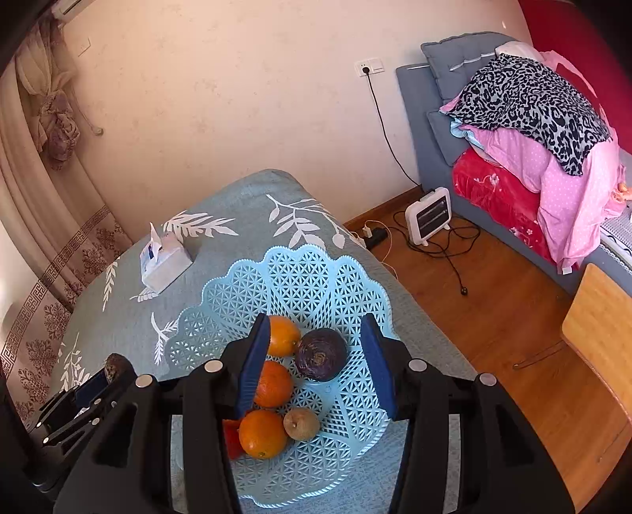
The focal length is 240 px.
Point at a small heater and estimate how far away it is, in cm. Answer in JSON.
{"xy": [429, 214], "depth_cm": 113.0}
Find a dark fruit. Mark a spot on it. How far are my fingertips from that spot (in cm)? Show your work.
Where the fingertips would meet: at (315, 326), depth: about 12.9 cm
Dark fruit: at (321, 350), depth: about 17.1 cm
Forward = object depth - fingertip depth = 17.1 - 12.9 = 4.2 cm
Right of the fingertips: about 0.5 cm
Down from the fingertips: about 3.1 cm
Distance = sqrt(forward^2 + right^2 + down^2) = sqrt(4.2^2 + 0.5^2 + 3.1^2) = 5.2 cm
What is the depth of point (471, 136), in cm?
89.3
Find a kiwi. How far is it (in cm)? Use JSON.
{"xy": [301, 424], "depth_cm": 13.7}
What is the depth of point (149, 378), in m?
0.064
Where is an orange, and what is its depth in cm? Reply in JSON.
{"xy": [262, 434], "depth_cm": 13.3}
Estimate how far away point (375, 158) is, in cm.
128.7
